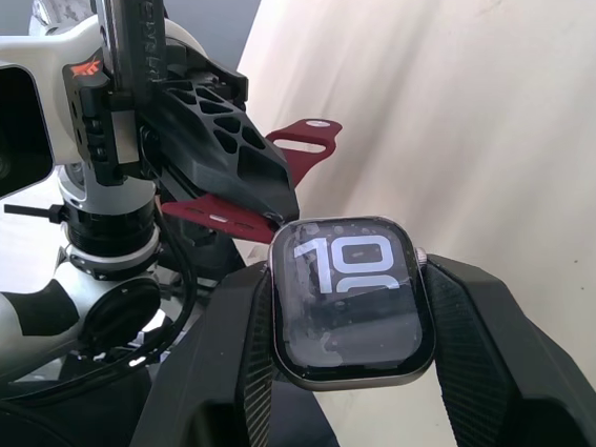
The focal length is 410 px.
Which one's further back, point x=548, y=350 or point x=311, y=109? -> point x=311, y=109
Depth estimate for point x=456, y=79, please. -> about 19.9 cm
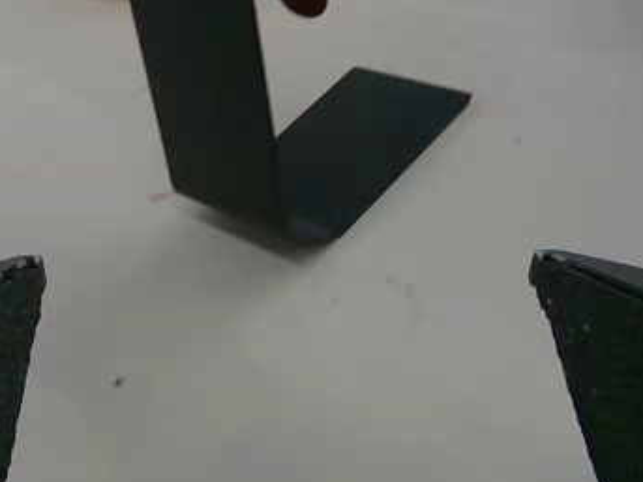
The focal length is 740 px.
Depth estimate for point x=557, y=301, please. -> about 9.9 cm
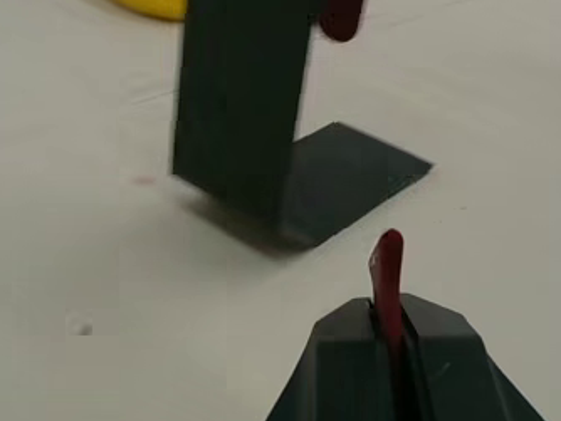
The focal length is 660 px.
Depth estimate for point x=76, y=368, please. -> about 18.1 cm
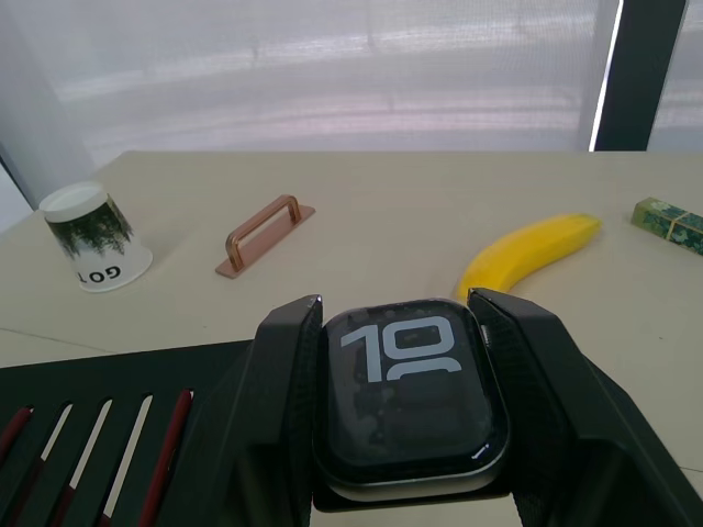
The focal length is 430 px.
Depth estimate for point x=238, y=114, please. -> about 76.7 cm
